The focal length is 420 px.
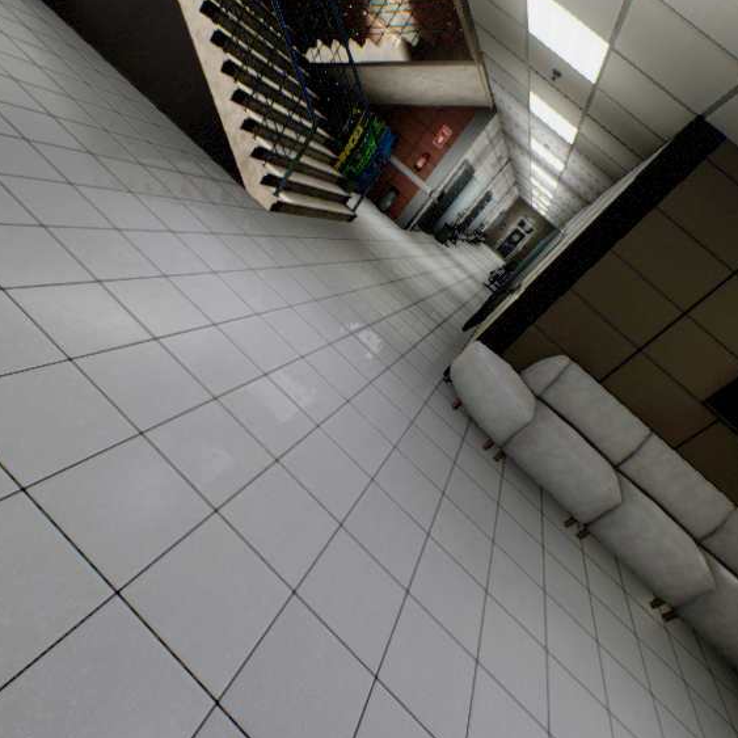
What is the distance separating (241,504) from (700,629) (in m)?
4.44

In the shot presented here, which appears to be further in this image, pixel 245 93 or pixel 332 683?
pixel 245 93

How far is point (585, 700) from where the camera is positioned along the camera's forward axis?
8.31 feet

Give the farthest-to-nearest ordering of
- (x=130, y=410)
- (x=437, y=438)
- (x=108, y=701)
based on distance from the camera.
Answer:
(x=437, y=438) > (x=130, y=410) > (x=108, y=701)

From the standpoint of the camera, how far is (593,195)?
9502mm

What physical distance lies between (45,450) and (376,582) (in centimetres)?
162

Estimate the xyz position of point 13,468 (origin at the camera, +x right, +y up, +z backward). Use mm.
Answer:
(-1288, -361, -1528)

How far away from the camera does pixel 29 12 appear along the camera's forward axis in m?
5.01

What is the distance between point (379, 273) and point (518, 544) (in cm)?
433

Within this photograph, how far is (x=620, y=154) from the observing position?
581cm

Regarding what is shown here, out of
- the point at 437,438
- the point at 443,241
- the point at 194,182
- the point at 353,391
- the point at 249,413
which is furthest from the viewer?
the point at 443,241

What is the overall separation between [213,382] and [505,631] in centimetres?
229

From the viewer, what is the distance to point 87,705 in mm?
1222

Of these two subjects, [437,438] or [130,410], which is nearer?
[130,410]

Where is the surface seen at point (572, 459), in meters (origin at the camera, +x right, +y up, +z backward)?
(1.87, -0.83, -3.87)

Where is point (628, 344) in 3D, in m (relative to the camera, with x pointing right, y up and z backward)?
(2.63, 0.25, -4.24)

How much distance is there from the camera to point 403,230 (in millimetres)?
10631

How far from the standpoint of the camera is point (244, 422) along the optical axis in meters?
2.41

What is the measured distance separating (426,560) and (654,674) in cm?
227

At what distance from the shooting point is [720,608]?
3744 mm

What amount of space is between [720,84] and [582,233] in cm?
139

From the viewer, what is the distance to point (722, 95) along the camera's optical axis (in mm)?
3101

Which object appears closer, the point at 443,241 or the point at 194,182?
the point at 194,182
